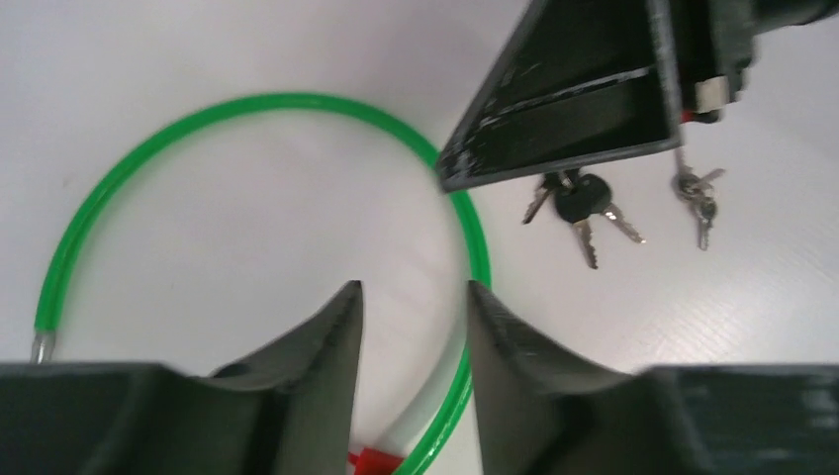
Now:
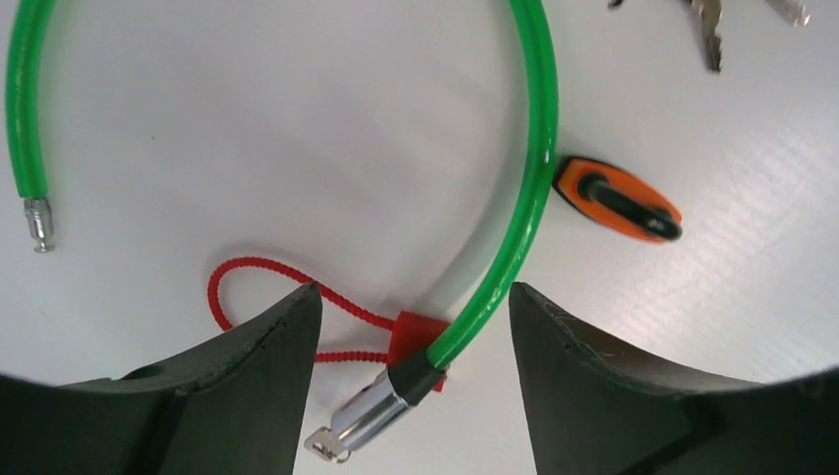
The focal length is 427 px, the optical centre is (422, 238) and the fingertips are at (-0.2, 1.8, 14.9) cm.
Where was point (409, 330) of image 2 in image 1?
[370, 464]
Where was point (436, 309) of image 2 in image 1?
[394, 446]
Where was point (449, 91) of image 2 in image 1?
[414, 268]
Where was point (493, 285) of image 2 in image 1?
[444, 420]
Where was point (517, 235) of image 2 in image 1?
[463, 379]
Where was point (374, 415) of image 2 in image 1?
out of view
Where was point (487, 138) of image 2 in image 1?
[441, 304]
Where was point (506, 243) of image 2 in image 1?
[454, 384]
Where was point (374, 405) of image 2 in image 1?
out of view
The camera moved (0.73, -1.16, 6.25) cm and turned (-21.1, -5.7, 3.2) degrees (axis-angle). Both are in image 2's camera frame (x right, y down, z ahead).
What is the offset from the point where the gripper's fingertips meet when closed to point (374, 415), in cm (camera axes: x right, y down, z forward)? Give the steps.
Match in image 1: out of view, so can't triangulate
Depth by eye ~ 19.6 cm
Right of the camera = (x - centre x) * depth / focal length = (374 - 422) * 19.6 / 427 = -2.2 cm
Down from the camera = (y - centre y) * depth / focal length = (415 - 238) * 19.6 / 427 = 8.1 cm
From the fingertips = (right, down, depth) - fingertips = (-2.2, 8.1, 19.6) - (-0.2, 1.8, 14.9) = (-2.0, 6.3, 4.7) cm
Would closing now pinch that exact spot? no
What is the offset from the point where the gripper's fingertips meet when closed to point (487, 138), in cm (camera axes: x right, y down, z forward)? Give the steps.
Match in image 1: (441, 304)
Lens distortion: small
Without the rotation = (441, 304) rotated by (21.1, 5.7, -3.2) degrees = (484, 142)
Disparity in y = 142 - 138 = 4 px, too small to triangulate
Depth by eye ~ 19.9 cm
Right of the camera = (x - centre x) * depth / focal length = (487 - 422) * 19.9 / 427 = 3.0 cm
Down from the camera = (y - centre y) * depth / focal length = (138 - 238) * 19.9 / 427 = -4.7 cm
From the fingertips = (right, down, depth) - fingertips = (3.0, -4.7, 19.9) - (-0.2, 1.8, 14.9) = (3.2, -6.5, 5.0) cm
Would closing now pinch that exact spot? no
